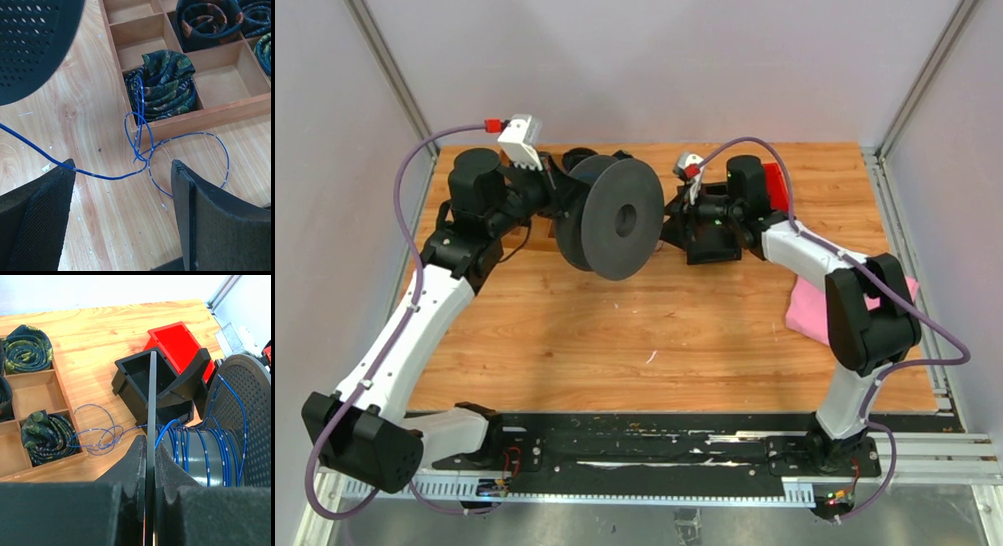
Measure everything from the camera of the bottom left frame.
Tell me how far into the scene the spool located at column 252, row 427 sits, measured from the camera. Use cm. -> 14.4
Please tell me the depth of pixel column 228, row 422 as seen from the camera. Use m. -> 0.180
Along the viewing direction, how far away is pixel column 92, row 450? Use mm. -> 472
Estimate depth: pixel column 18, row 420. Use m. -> 0.403
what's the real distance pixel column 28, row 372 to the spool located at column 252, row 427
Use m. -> 0.408
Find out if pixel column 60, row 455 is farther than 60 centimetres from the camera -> No
